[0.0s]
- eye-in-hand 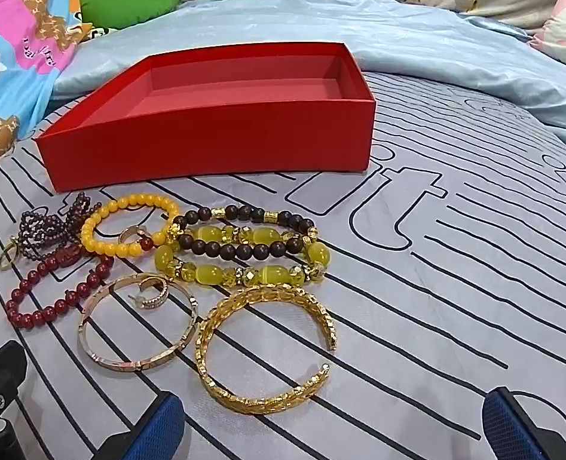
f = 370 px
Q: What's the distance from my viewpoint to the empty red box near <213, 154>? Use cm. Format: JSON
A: {"answer_cm": 23.7}
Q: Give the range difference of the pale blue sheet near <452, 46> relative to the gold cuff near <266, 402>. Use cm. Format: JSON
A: {"answer_cm": 43.0}
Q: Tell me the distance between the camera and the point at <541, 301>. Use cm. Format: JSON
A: {"answer_cm": 15.3}
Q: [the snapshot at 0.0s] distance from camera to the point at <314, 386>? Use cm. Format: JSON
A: {"answer_cm": 12.7}
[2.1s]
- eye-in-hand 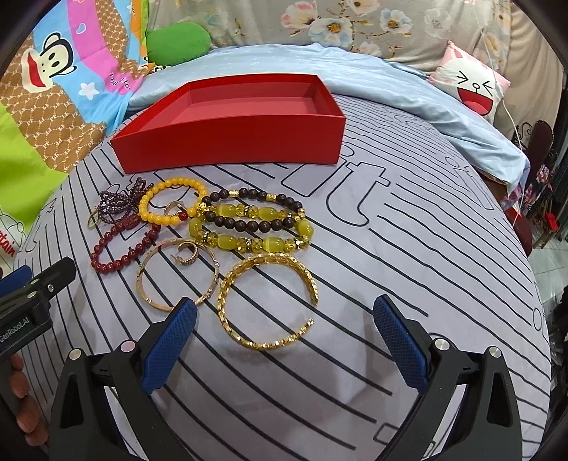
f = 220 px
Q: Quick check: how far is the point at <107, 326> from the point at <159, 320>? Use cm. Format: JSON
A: {"answer_cm": 4.5}
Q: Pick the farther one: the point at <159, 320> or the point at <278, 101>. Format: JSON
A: {"answer": "point at <278, 101>"}
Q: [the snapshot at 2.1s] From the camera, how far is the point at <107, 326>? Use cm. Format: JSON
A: {"answer_cm": 10.4}
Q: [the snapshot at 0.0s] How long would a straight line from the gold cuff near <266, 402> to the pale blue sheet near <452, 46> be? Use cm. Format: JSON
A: {"answer_cm": 65.4}
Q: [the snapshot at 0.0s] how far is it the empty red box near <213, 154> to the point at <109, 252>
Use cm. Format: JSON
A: {"answer_cm": 9.2}
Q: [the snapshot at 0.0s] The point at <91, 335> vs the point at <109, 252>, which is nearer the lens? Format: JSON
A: {"answer": "point at <91, 335>"}
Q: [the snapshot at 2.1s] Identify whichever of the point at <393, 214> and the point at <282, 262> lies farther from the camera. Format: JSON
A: {"answer": "point at <393, 214>"}
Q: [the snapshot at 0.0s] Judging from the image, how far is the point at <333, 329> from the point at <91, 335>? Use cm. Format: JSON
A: {"answer_cm": 11.4}
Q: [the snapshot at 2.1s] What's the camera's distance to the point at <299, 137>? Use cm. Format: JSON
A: {"answer_cm": 17.7}
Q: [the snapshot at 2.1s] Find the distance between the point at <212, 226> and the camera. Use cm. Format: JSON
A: {"answer_cm": 15.7}
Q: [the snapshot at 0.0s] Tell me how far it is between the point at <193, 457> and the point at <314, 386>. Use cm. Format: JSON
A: {"answer_cm": 5.2}
